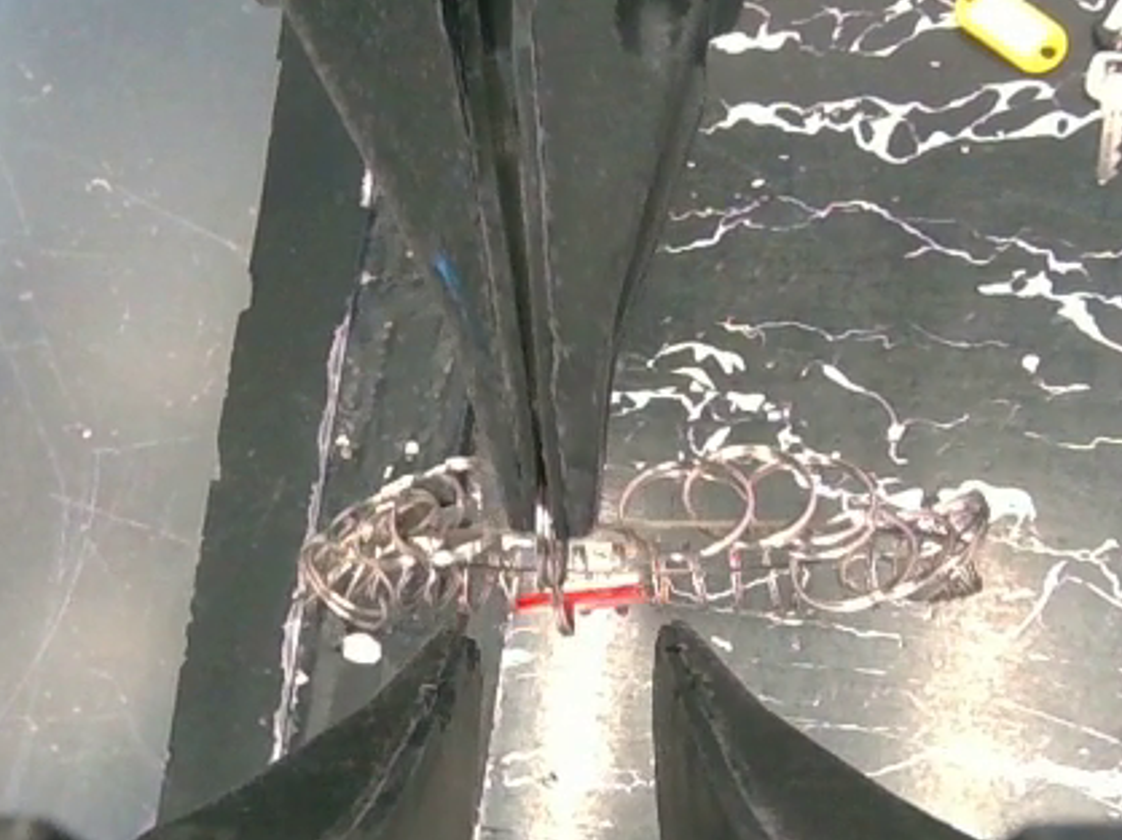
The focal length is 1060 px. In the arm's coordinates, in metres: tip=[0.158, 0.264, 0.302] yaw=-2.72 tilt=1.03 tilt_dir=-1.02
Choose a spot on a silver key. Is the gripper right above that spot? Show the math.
Silver key: pixel (1120, 79)
Going straight down, the gripper lands at: (721, 661)
Error right in the picture ≈ 0.163 m
Error up in the picture ≈ 0.227 m
Picture right, in the arm's axes = (cos(yaw), sin(yaw)) = (cos(-2.72), sin(-2.72)) = (-0.912, -0.409)
Picture up, in the arm's axes = (-sin(yaw), cos(yaw)) = (0.409, -0.912)
Move = error right * picture right + error up * picture up = 0.163 * (-0.912, -0.409) + 0.227 * (0.409, -0.912) = (-0.056, -0.274) m
Goal = tip + move = (0.158, 0.264) + (-0.056, -0.274) = (0.102, -0.010) m
Distance to move = sqrt((-0.056)^2 + (-0.274)^2) = 0.280 m
Lined up (within 0.02 m)? 0.280 >= 0.02, so no
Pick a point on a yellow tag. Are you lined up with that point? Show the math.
Yellow tag: pixel (994, 14)
Going straight down, the gripper lands at: (721, 661)
Error right in the picture ≈ 0.117 m
Error up in the picture ≈ 0.259 m
Picture right, in the arm's axes = (cos(yaw), sin(yaw)) = (cos(-2.72), sin(-2.72)) = (-0.912, -0.409)
Picture up, in the arm's axes = (-sin(yaw), cos(yaw)) = (0.409, -0.912)
Move = error right * picture right + error up * picture up = 0.117 * (-0.912, -0.409) + 0.259 * (0.409, -0.912) = (-0.001, -0.284) m
Goal = tip + move = (0.158, 0.264) + (-0.001, -0.284) = (0.157, -0.020) m
Distance to move = sqrt((-0.001)^2 + (-0.284)^2) = 0.284 m
Lined up (within 0.02 m)? 0.284 >= 0.02, so no
